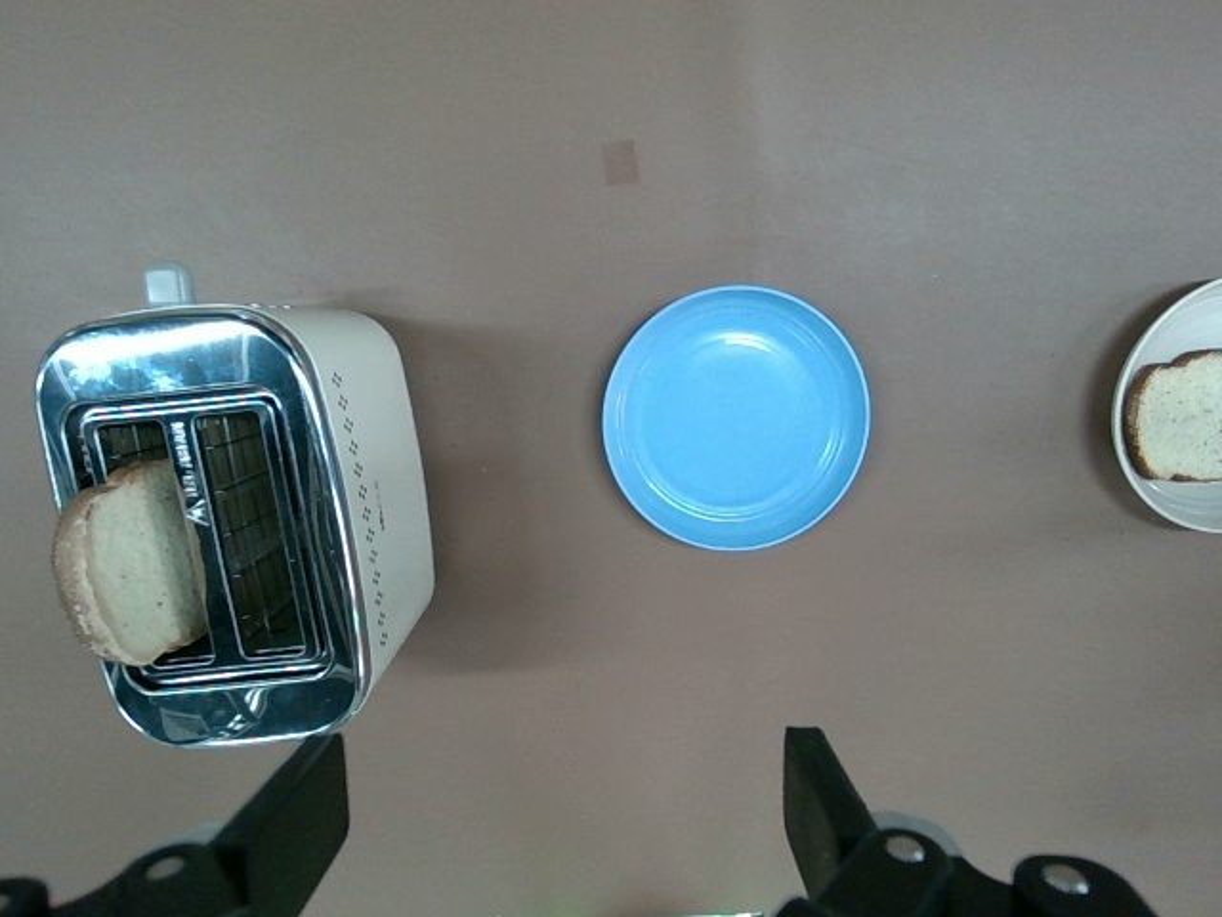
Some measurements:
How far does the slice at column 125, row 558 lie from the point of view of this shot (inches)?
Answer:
about 14.8 inches
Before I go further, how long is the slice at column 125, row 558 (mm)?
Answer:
about 95 millimeters
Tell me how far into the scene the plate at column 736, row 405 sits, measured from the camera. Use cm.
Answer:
about 56.0 centimeters
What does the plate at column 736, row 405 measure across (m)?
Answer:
about 0.199 meters
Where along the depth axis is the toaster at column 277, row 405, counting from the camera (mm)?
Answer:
about 385 millimeters
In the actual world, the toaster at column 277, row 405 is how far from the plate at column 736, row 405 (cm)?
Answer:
about 31.9 centimeters
